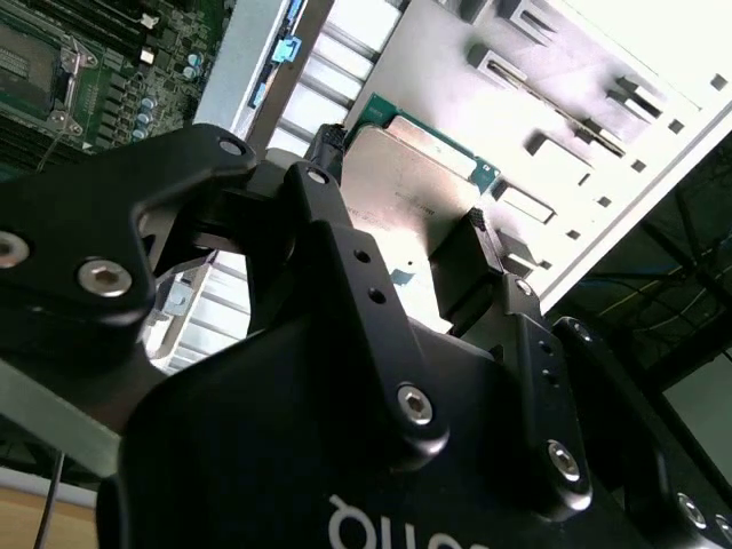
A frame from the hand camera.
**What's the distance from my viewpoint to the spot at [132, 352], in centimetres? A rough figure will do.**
Approximately 7 centimetres

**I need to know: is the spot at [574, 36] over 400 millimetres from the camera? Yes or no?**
No

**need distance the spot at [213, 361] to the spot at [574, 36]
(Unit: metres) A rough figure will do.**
Approximately 0.36 metres

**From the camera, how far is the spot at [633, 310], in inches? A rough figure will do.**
Approximately 60 inches

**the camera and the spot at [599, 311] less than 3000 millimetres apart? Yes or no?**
Yes

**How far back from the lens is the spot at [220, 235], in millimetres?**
Approximately 107 millimetres

